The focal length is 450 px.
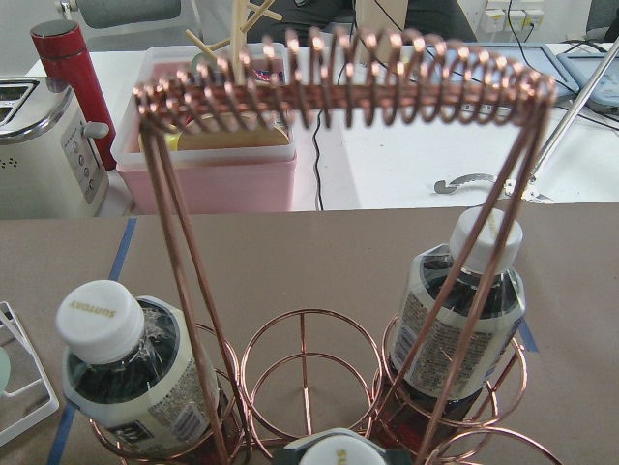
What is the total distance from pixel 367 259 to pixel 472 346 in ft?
0.830

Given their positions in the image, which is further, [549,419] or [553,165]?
[553,165]

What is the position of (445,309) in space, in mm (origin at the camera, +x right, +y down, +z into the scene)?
(69, 38, 228)

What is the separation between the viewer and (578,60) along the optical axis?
0.994 meters

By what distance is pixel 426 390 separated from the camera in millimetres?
271

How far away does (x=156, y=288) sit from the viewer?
0.455 metres

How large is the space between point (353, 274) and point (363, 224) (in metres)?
0.076

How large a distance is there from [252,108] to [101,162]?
0.648 meters

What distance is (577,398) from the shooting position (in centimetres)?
37.6

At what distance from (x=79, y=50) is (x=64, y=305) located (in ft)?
1.840

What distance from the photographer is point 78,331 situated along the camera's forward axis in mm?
175

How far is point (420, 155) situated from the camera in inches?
31.01

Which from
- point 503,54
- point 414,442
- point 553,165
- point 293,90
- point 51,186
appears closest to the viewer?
point 293,90

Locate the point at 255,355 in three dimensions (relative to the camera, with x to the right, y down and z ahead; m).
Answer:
(-0.048, 0.107, 0.402)

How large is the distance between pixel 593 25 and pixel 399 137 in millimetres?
1139

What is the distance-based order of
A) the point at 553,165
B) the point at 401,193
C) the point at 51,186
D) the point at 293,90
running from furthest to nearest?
the point at 553,165 → the point at 401,193 → the point at 51,186 → the point at 293,90

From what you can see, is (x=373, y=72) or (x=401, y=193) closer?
(x=373, y=72)

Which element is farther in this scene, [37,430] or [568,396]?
[568,396]

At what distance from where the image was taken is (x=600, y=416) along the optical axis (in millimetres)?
365

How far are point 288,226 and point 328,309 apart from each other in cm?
12.2

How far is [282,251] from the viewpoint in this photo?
1.605ft

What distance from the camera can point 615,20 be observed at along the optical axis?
1.414m

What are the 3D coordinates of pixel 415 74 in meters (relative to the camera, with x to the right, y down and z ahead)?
(0.022, -0.033, 0.094)
